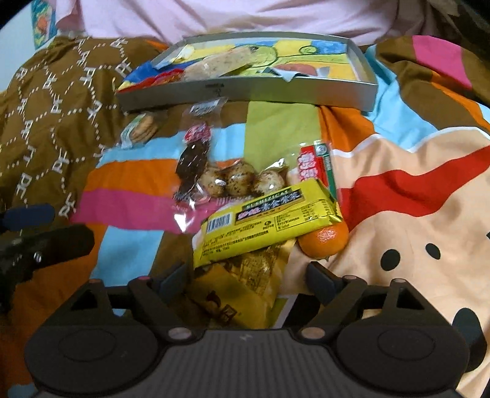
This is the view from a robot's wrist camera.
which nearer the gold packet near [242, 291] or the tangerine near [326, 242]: the gold packet
